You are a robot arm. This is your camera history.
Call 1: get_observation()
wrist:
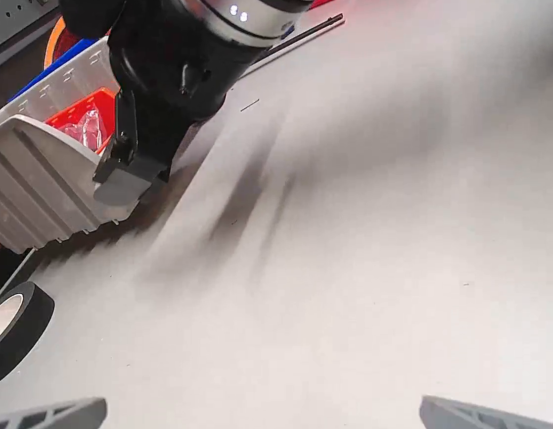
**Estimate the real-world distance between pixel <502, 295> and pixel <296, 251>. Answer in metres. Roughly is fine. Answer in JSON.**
{"answer_m": 0.13}

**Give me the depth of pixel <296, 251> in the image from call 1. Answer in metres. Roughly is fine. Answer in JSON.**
{"answer_m": 0.28}

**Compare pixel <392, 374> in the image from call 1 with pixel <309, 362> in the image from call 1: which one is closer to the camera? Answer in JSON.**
{"answer": "pixel <392, 374> in the image from call 1"}

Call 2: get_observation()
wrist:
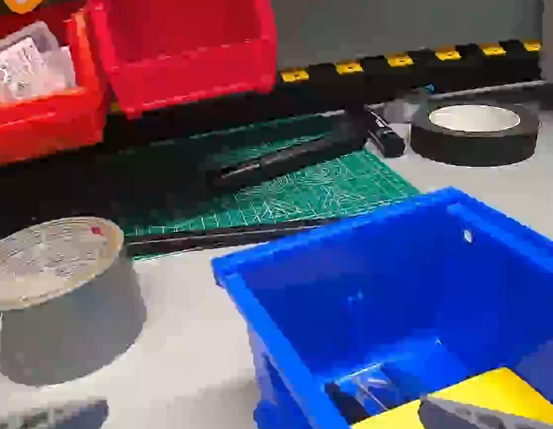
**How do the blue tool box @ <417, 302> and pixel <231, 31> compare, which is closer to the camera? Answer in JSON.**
{"answer": "blue tool box @ <417, 302>"}

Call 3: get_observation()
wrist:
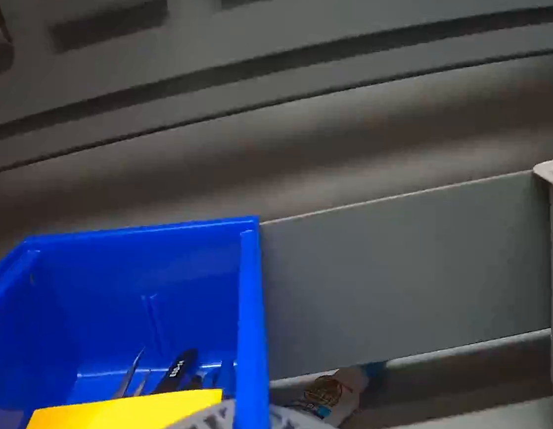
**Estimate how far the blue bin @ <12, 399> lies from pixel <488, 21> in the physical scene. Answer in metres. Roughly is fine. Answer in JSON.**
{"answer_m": 0.26}

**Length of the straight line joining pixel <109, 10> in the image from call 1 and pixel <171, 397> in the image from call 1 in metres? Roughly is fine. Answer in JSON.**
{"answer_m": 0.22}

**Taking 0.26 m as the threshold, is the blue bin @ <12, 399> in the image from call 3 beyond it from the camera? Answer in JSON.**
{"answer": false}

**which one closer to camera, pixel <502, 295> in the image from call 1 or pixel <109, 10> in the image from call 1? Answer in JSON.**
{"answer": "pixel <502, 295> in the image from call 1"}

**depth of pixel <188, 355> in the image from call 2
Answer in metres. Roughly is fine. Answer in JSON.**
{"answer_m": 0.23}

